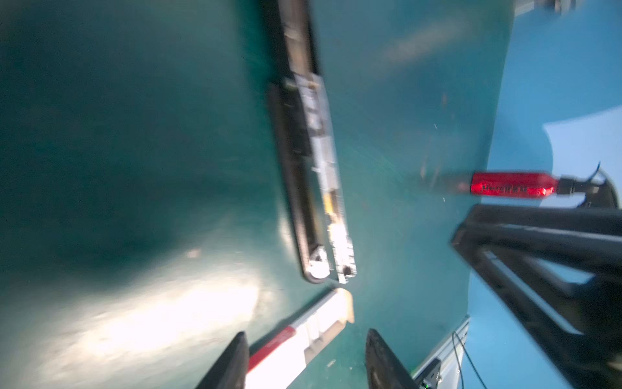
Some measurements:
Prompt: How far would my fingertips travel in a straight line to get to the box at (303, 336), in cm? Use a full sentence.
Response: Distance from the claw tips to the box at (303, 336) is estimated at 11.2 centimeters.

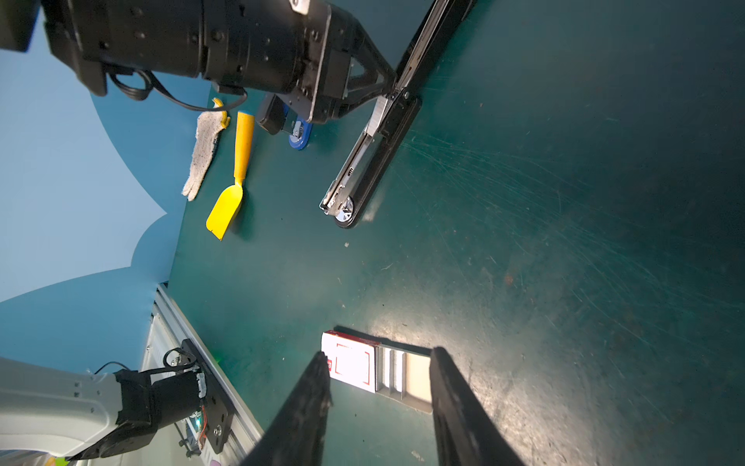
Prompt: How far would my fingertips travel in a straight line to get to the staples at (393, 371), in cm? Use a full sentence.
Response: Distance from the claw tips to the staples at (393, 371) is estimated at 17.1 centimeters.

